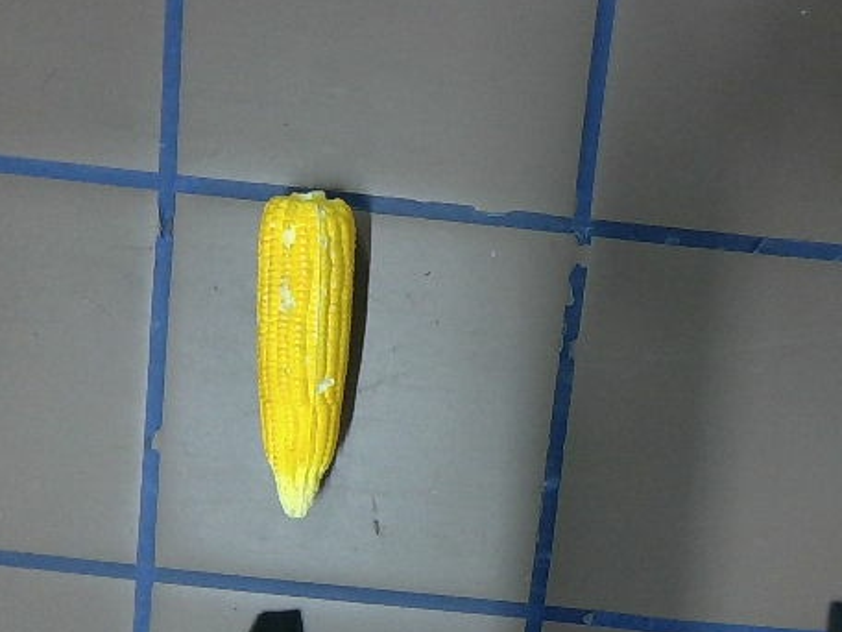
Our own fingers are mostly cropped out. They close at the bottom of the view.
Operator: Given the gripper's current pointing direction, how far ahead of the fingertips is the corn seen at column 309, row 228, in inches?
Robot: 11.9 in more.
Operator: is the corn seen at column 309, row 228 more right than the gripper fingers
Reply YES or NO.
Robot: NO.
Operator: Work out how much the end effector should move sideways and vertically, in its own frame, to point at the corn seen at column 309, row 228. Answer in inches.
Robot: It's 4.3 in left and 2.9 in up in the gripper's frame.
